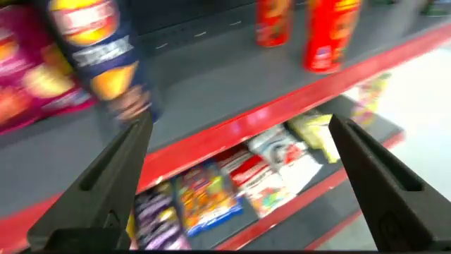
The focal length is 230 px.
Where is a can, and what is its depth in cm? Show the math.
Pixel: (334, 13)
Opposite edges: (309, 34), (350, 37)
Span in pixels = sqrt((350 - 309)^2 + (37 - 34)^2) = 41 px
Real span ≈ 6.6 cm
Distance from the camera = focal length * real span / span in pixels = 230 * 6.6 / 41 = 37.0 cm
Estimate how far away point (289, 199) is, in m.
0.677
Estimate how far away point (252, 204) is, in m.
0.675
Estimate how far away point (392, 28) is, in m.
0.506
